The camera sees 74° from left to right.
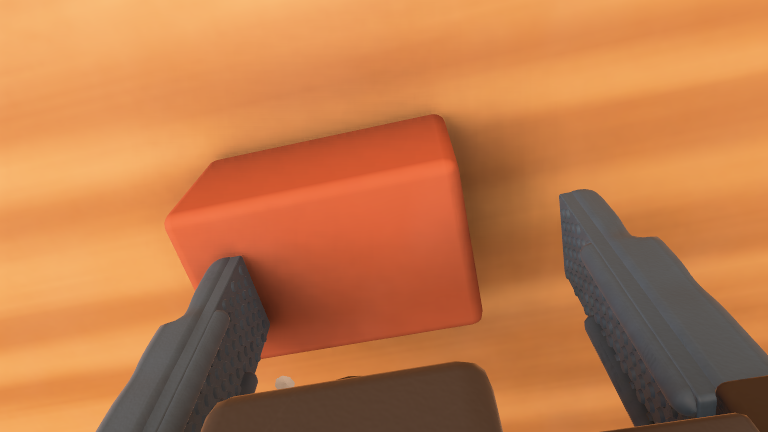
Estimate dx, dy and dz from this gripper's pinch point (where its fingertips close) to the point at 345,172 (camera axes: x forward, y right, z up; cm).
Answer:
(-0.6, -1.8, 2.7)

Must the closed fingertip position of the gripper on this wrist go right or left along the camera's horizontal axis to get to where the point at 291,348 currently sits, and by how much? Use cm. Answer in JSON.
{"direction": "left", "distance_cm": 3.7}

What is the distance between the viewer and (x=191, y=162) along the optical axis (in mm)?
197

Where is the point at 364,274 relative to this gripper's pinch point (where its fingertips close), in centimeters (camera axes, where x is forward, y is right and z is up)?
(0.2, -1.2, -0.4)

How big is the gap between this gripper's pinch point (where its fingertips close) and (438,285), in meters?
0.014

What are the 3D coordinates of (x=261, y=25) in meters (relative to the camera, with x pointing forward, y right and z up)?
(0.173, -0.041, 0.064)

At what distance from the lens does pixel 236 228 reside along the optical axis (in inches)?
6.00

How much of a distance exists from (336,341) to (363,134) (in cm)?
7.1

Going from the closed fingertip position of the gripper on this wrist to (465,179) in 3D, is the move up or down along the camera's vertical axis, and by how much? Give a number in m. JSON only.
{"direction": "up", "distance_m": 0.029}

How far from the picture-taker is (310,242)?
0.506 feet

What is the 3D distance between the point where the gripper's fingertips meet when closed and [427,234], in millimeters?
12

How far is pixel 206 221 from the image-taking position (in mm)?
152

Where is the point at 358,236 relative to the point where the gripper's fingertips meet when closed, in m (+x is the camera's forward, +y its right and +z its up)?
(-0.004, -0.014, 0.008)

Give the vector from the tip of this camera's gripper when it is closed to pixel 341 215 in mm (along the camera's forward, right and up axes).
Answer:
(-8, -19, 15)

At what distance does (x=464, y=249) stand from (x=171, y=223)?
8.8 cm

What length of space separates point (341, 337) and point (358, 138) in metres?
0.068

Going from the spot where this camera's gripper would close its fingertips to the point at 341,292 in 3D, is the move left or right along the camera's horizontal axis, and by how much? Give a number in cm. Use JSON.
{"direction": "left", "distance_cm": 2.0}

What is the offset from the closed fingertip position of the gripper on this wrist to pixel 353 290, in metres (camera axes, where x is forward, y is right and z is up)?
(0.005, -0.016, -0.009)

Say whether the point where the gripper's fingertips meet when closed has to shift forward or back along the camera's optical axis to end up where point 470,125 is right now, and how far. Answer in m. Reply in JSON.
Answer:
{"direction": "forward", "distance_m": 0.031}

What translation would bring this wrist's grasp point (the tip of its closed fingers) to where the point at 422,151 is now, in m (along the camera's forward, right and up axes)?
(-0.004, 0.005, 0.034)
